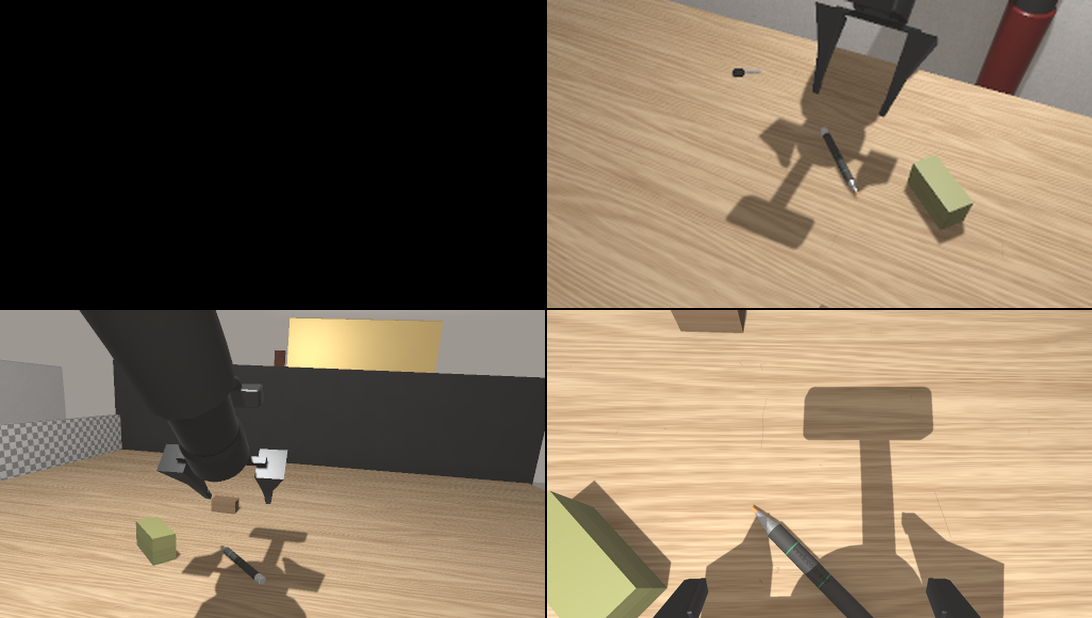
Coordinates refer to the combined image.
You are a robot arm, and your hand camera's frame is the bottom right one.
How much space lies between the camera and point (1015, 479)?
0.24 metres

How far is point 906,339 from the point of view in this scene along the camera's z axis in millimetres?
281

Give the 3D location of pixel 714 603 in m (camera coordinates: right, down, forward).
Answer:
(-0.065, 0.086, 0.206)

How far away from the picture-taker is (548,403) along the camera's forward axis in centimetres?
25.0

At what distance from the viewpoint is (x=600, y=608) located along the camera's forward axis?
0.547 ft

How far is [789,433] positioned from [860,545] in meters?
0.10

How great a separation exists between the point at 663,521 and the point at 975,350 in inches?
10.85

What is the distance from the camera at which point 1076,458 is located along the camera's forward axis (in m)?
0.25

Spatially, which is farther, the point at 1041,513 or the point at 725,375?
the point at 725,375

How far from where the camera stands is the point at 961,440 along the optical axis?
0.25 metres

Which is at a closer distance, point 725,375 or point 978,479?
point 978,479

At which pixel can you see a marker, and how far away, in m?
(812, 568), 0.205 m

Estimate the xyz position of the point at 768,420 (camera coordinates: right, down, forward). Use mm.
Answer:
(-38, -33, 251)

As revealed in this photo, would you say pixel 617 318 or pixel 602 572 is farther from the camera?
pixel 617 318

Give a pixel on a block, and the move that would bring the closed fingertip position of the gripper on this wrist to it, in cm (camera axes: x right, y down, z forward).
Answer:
[593,565], offset (-11.6, 1.1, 5.6)

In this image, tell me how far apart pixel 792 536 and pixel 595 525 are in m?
0.12

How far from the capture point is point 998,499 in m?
0.24

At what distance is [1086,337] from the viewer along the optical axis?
289 millimetres

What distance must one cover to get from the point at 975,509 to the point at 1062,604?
0.08m
